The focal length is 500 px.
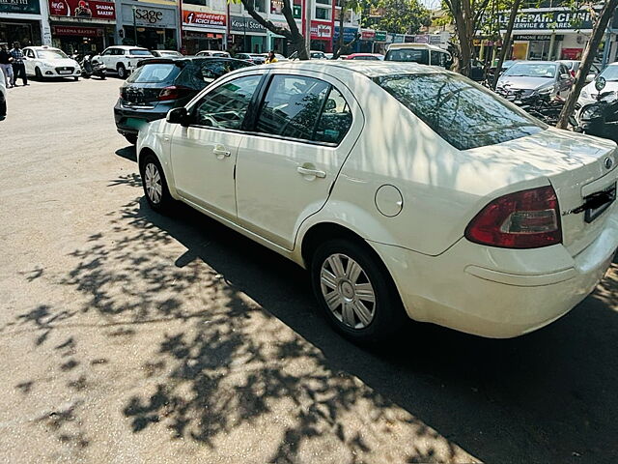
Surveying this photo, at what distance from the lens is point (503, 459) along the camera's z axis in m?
2.43

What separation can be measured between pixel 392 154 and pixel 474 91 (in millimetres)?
1264

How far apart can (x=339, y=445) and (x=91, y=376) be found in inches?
60.3

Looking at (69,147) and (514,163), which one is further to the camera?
(69,147)

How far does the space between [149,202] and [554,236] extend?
14.8ft

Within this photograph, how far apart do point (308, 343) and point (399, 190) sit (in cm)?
124

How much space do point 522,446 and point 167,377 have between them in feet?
6.48

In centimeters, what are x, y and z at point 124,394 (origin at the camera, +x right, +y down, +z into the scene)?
(-104, 92, 284)

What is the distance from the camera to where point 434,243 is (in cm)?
262

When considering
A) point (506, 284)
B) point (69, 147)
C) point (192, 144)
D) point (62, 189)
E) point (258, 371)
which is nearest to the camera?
point (506, 284)

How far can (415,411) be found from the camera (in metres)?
2.75

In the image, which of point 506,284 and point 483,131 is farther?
point 483,131

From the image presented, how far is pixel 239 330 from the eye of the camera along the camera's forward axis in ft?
11.5

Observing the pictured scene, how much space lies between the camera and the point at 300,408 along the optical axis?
2766 mm

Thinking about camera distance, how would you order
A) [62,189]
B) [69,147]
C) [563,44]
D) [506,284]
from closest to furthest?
[506,284] < [62,189] < [69,147] < [563,44]

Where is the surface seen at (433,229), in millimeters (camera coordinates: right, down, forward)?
(644, -13, 2613)

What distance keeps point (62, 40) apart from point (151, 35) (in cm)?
741

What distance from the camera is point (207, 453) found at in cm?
245

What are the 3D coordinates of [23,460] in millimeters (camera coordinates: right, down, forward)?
(-1355, 1085, 2393)

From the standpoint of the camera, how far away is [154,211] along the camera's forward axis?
585cm

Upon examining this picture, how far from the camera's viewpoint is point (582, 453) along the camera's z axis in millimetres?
2459

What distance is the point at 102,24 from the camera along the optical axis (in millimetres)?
36188

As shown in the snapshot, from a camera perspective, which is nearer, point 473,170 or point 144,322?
point 473,170
